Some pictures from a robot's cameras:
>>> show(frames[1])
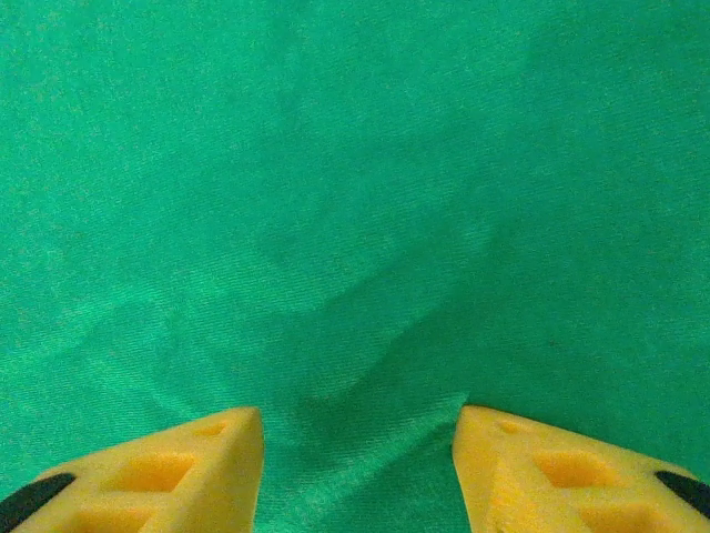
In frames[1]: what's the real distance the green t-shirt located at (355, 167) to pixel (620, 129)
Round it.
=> 5 cm
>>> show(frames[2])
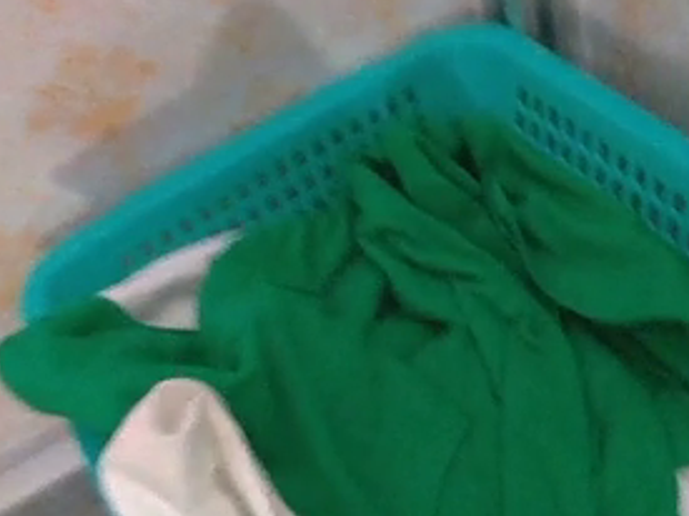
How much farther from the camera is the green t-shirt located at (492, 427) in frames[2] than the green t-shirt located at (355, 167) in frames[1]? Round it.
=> 30 cm
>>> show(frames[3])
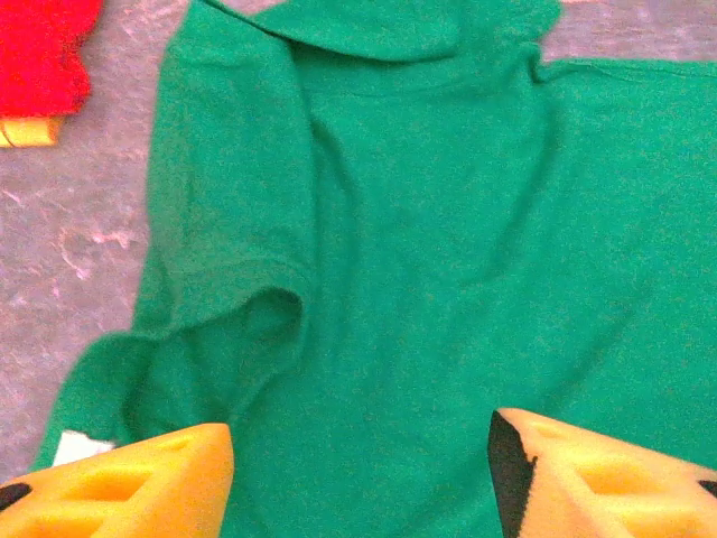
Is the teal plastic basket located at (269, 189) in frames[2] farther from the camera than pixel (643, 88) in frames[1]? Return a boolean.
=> true
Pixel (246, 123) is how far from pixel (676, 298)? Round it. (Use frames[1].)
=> 9 cm
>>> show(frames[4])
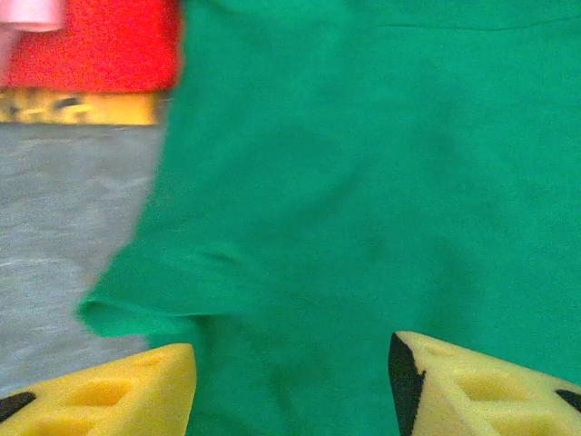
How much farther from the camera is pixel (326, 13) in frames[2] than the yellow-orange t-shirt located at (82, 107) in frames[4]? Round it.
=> 29 cm
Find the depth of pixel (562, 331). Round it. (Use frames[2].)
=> 41 cm
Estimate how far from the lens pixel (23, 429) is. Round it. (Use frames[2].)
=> 50 cm
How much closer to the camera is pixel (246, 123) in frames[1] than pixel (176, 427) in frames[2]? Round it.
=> 20 cm
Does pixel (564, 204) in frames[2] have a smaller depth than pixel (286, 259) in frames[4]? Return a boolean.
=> false
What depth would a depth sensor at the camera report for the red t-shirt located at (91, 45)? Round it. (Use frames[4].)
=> 14 cm
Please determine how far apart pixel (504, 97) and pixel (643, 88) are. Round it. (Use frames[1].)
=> 2 cm
